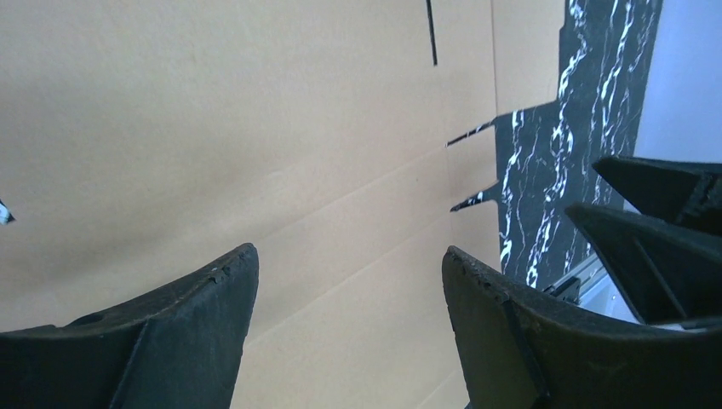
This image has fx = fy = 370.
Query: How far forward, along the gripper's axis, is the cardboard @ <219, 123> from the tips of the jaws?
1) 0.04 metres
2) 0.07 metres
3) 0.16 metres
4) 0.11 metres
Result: 2
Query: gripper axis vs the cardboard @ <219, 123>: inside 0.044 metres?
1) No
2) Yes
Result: 1
